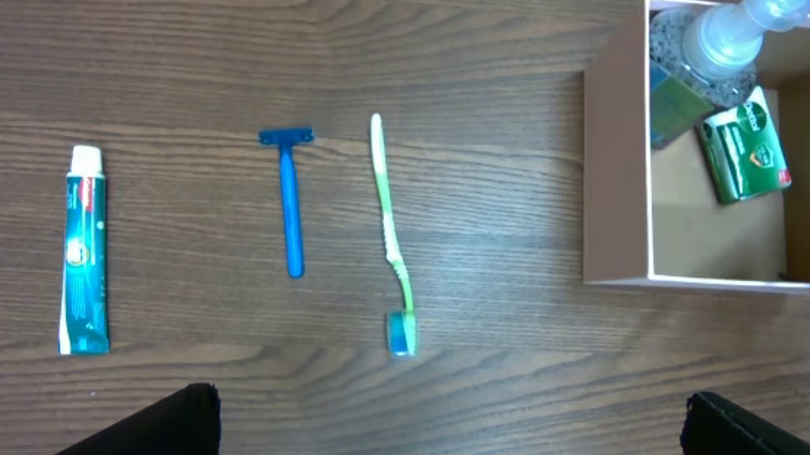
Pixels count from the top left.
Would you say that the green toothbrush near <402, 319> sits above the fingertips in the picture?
yes
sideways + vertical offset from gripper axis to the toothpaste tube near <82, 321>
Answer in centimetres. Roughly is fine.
left: 26 centimetres, down: 12 centimetres
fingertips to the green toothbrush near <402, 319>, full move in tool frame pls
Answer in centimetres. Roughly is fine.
left: 4 centimetres, down: 14 centimetres, forward: 22 centimetres
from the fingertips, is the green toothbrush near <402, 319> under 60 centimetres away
yes
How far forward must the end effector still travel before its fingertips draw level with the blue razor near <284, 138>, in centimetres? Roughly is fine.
29 centimetres
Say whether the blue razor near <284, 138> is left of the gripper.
yes
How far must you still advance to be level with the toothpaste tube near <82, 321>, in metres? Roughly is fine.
0.20 metres
